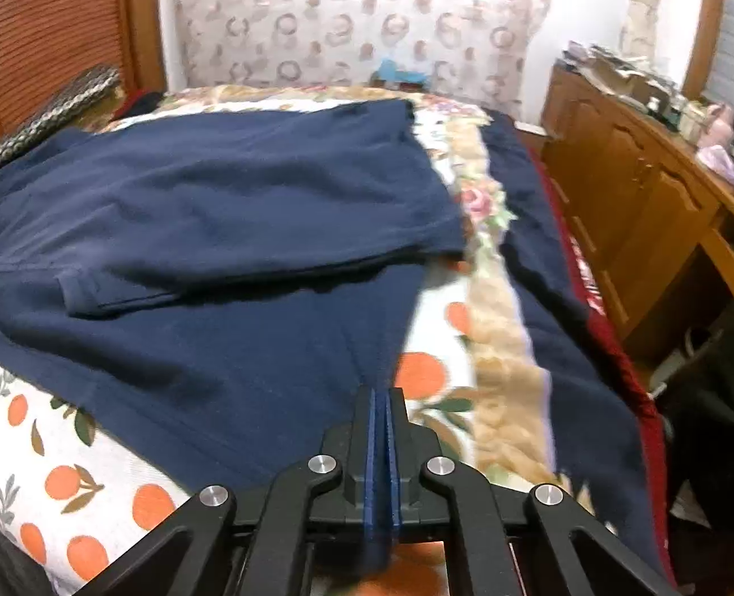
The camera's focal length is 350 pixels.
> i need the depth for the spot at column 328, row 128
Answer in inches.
Somewhere near 10.7 in.
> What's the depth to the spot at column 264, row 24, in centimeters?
I'd say 151.4 cm.
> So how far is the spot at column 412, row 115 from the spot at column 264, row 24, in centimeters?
Estimated: 199.2 cm.
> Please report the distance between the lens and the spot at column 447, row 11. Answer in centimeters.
Roughly 139.6 cm from the viewpoint.
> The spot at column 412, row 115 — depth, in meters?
It's about 0.293 m away.
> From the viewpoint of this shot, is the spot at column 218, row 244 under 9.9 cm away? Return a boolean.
false
